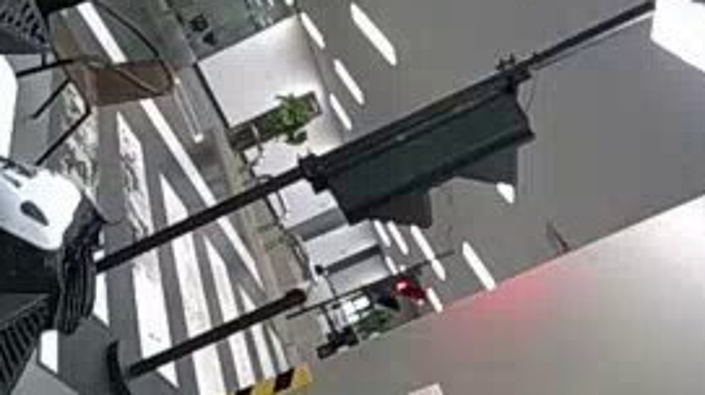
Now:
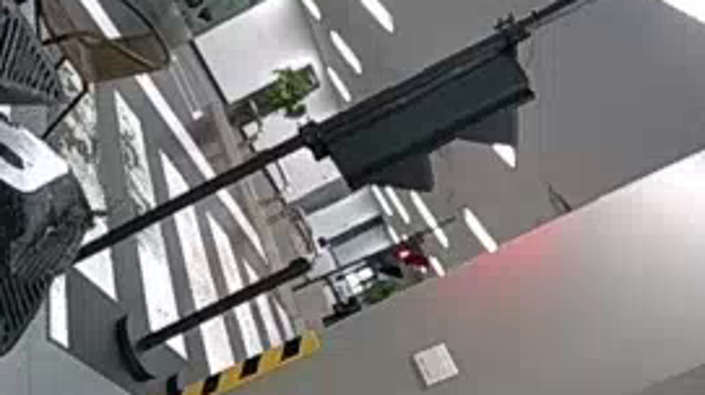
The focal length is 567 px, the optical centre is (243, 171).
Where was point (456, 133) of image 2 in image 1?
[455, 172]
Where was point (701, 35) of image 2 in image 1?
[700, 81]
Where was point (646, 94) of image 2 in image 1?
[646, 137]
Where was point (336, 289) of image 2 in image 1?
[331, 318]
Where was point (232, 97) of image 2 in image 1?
[234, 121]
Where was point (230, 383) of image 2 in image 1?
out of view
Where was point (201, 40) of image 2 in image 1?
[205, 63]
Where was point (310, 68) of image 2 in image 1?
[313, 96]
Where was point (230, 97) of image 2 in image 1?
[232, 121]
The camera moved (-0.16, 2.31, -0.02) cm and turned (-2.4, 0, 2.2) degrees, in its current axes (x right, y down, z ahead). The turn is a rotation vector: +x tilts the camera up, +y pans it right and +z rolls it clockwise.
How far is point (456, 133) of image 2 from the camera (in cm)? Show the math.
Match in image 1: (455, 172)
Lens distortion: small
Corrected for the turn = (455, 172) rotated by (2.4, 0, -2.2) degrees = (455, 140)
Parallax in y = 140 - 133 = 7 px, too small to triangulate
Depth ≈ 194.5 cm
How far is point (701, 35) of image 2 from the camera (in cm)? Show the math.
Match in image 1: (700, 81)
Lens distortion: small
Corrected for the turn = (700, 81) rotated by (2.4, 0, -2.2) degrees = (699, 39)
Parallax in y = 39 - 35 = 4 px, too small to triangulate
Depth ≈ 238.9 cm
